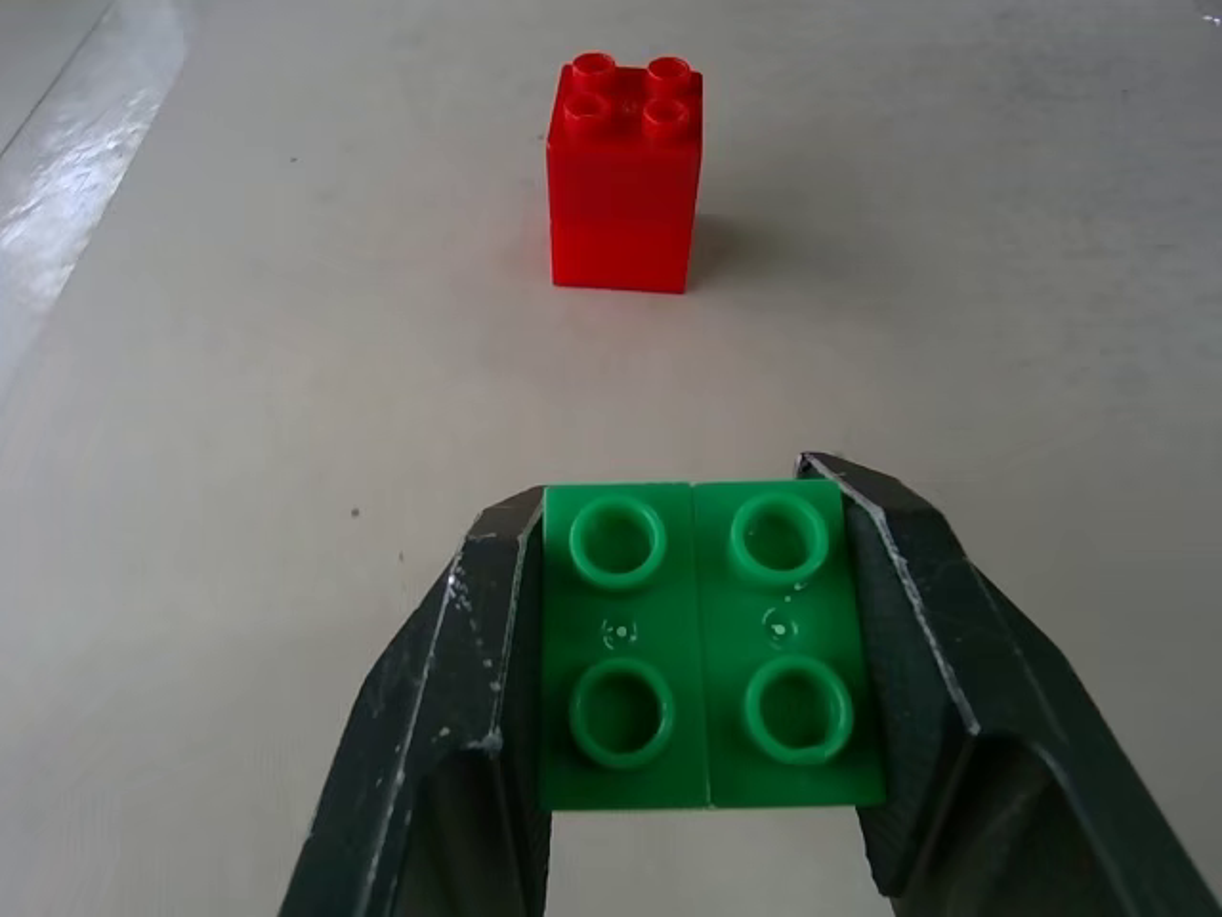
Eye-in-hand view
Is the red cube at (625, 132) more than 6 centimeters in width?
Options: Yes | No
No
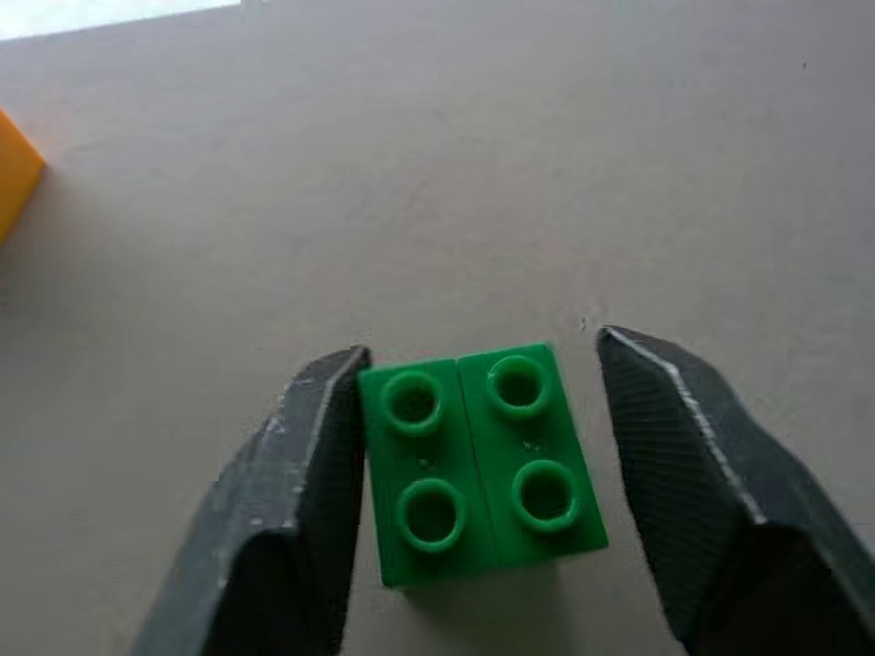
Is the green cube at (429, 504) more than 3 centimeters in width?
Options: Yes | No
No
